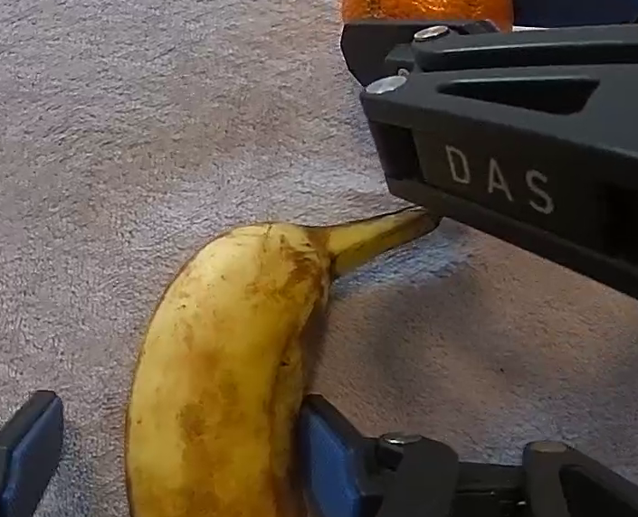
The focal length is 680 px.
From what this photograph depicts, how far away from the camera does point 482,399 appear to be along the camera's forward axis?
171 mm

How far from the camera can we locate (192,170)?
18.4 centimetres

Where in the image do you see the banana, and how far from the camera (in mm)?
(228,413), 138 mm

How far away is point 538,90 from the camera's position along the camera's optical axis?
90mm

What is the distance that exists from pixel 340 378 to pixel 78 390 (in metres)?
0.068

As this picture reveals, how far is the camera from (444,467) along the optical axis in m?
0.099

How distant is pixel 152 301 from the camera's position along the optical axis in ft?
0.566

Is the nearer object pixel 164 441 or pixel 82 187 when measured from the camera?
pixel 164 441

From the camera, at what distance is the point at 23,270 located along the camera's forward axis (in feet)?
0.568

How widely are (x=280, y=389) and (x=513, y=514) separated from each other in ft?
0.209

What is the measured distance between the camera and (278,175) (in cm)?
18.5

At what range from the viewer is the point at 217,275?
15.0 centimetres

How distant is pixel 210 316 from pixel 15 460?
57 millimetres

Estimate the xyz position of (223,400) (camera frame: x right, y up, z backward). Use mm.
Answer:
(-20, -30, -139)

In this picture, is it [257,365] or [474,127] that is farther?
[257,365]

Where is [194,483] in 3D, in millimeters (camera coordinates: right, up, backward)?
(-24, -46, -132)

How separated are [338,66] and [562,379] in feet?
0.360
